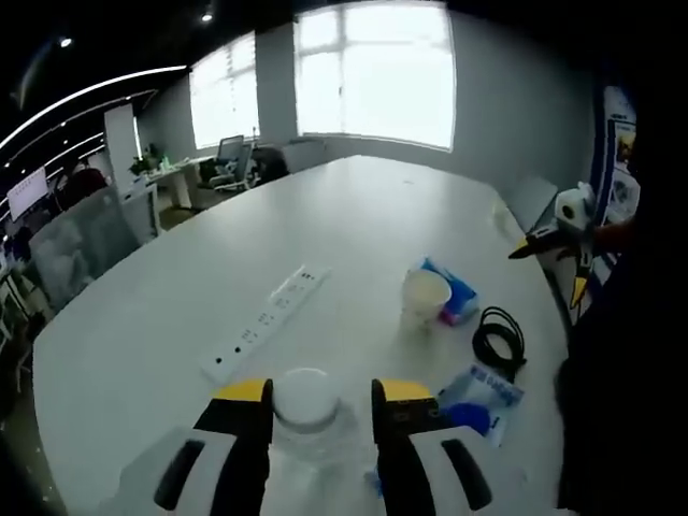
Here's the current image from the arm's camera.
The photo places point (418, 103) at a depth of 1.565 m.
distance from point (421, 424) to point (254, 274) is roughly 0.443 m
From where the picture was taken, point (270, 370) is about 0.290 m away.
